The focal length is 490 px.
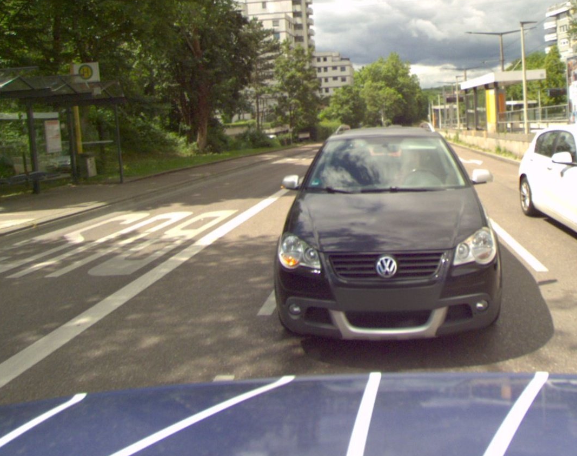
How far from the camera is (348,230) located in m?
3.59

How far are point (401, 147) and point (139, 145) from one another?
24271mm

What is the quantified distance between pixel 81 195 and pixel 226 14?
19418mm

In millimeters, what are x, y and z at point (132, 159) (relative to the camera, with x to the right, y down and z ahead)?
(-6911, -3326, 24200)

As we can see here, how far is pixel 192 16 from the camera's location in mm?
26472

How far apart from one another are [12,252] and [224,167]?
12504mm

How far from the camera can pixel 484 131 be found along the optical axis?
77.0 feet

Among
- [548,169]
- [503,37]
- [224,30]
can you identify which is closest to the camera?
[548,169]

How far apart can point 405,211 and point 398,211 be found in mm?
65

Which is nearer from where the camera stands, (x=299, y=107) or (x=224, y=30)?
(x=224, y=30)

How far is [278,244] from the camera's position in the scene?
3673mm

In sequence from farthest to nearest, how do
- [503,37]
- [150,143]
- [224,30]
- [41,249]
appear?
[503,37] > [224,30] > [150,143] > [41,249]

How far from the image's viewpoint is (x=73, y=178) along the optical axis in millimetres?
17423

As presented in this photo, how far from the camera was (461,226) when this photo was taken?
11.4ft

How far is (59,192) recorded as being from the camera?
14625mm

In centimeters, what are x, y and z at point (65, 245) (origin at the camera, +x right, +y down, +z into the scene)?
(-323, 18, 835)

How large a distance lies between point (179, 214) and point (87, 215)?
1.61 meters

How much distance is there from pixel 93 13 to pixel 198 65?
1471 centimetres

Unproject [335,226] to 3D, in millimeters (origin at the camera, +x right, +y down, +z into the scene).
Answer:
(372, -17, 3699)

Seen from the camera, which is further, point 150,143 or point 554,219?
point 150,143

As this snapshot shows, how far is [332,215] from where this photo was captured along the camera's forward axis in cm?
398

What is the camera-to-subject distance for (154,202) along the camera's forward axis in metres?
12.4

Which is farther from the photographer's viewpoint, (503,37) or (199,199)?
(503,37)
